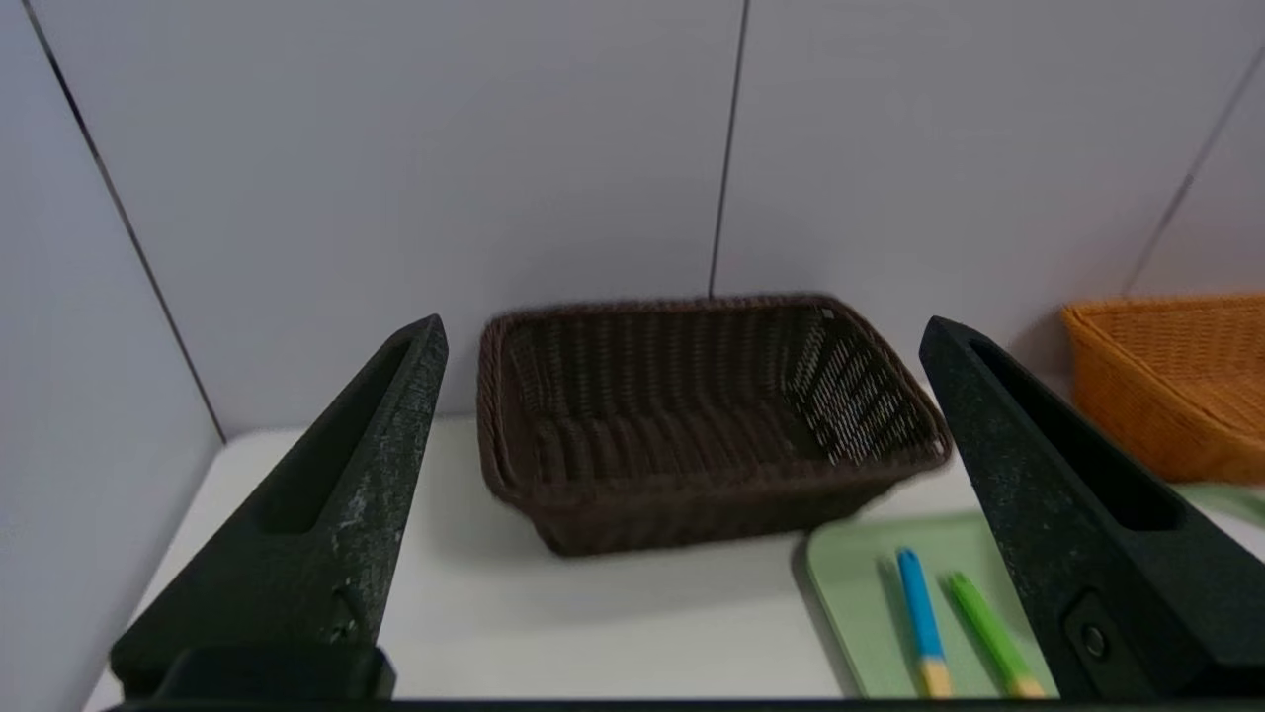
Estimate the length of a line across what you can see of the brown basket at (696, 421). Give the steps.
Real size ≈ 18.5 cm
Opposite edges: (700, 300), (724, 538)
Size in pixels = √((724 - 700)² + (538 - 300)²) = 239 px
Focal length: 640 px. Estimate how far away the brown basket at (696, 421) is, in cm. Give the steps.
Depth = focal length · real size / size in pixels = 640 · 18.5 / 239 = 49.5 cm
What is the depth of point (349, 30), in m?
0.384
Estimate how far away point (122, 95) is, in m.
0.386
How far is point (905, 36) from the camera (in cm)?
43.1
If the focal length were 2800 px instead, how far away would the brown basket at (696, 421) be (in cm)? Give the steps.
Depth = focal length · real size / size in pixels = 2800 · 18.5 / 239 = 216.7 cm
